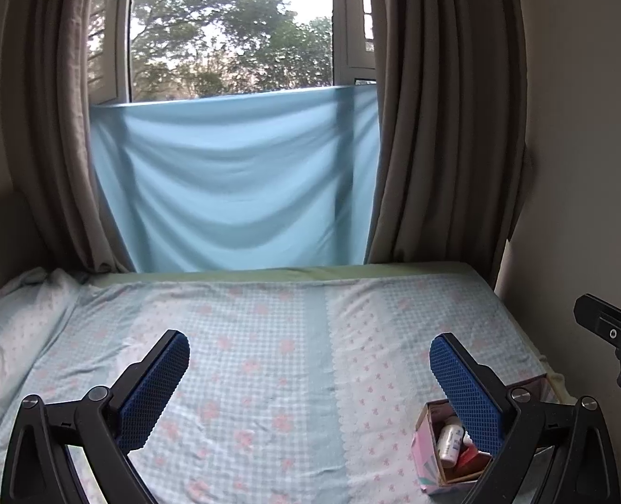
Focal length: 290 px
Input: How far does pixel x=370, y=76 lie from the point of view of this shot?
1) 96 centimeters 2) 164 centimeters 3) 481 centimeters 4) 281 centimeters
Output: 1
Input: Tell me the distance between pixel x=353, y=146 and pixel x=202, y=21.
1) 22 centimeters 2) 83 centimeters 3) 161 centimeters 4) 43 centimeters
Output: 2
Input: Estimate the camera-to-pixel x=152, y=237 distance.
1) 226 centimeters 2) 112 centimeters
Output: 2
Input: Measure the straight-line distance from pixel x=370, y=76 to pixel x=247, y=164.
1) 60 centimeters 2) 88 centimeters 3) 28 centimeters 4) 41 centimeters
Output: 1
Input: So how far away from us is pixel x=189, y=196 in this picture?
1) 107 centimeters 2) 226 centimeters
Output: 1
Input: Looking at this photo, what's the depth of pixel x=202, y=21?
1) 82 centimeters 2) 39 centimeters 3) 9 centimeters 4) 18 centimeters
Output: 1
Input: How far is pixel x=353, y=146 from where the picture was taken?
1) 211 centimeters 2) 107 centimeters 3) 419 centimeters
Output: 2
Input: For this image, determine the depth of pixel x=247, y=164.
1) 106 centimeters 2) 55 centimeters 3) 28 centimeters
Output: 1
